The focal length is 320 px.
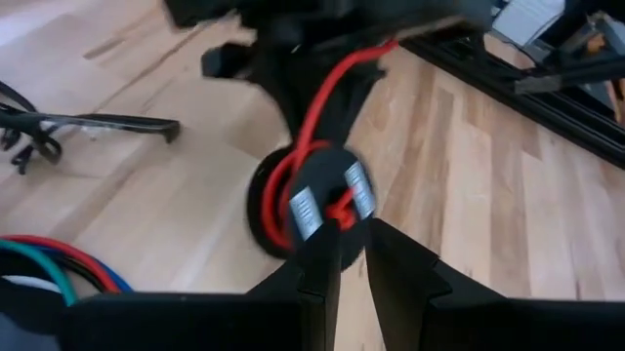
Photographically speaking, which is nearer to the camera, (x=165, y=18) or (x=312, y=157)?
(x=312, y=157)

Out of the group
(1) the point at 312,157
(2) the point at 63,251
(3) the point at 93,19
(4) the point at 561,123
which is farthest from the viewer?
(4) the point at 561,123

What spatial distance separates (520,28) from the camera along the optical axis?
8.286 ft

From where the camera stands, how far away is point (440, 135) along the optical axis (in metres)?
0.358

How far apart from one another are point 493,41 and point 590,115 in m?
0.188

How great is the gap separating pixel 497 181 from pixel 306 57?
28.6cm

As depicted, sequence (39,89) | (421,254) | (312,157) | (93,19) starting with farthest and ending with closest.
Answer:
(93,19) → (39,89) → (312,157) → (421,254)

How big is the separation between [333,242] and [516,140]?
41.2 cm

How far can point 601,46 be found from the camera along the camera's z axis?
923 mm

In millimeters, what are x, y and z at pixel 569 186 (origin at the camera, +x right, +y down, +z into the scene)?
(316, 10, 388)

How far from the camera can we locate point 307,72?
0.165 metres

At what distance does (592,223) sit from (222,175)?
41.5 cm

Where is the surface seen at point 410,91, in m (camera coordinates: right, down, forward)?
(0.116, -0.107, 0.385)

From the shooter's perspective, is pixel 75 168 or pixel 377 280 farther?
pixel 75 168

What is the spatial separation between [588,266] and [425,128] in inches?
8.64

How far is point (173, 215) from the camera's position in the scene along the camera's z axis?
0.711ft

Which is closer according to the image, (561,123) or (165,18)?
(165,18)

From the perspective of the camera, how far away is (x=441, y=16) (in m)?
0.114

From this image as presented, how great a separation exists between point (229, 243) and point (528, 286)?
268 mm

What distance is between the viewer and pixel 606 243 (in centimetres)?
35.3

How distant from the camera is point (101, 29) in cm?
28.2

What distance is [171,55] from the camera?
0.961 ft

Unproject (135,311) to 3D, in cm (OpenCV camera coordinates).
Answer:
(-2.0, 1.5, 3.5)
